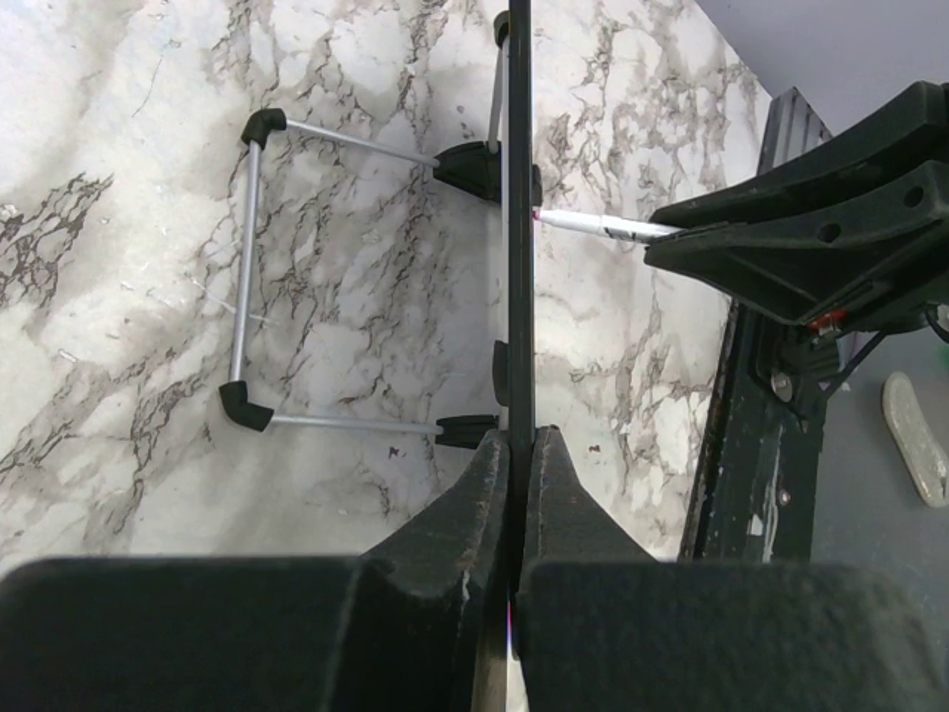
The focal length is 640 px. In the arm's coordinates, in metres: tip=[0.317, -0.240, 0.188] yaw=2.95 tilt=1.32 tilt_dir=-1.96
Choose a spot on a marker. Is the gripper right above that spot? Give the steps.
Marker: at (617, 229)
Going straight down, the gripper lands at: (291, 528)
Offset right in the picture ≈ 0.091 m
Offset up in the picture ≈ 0.127 m
Picture right, in the arm's axes = (cos(yaw), sin(yaw)) = (cos(2.95), sin(2.95)) = (-0.982, 0.190)
Picture up, in the arm's axes = (-sin(yaw), cos(yaw)) = (-0.190, -0.982)
Move = offset right · picture right + offset up · picture up = 0.091 · (-0.982, 0.190) + 0.127 · (-0.190, -0.982) = (-0.113, -0.107) m
Goal = tip + move = (0.317, -0.240) + (-0.113, -0.107) = (0.204, -0.347) m
Distance to move = √((-0.113)² + (-0.107)²) = 0.156 m
Lined up (within 0.02 m)? 0.156 ≥ 0.02, so no
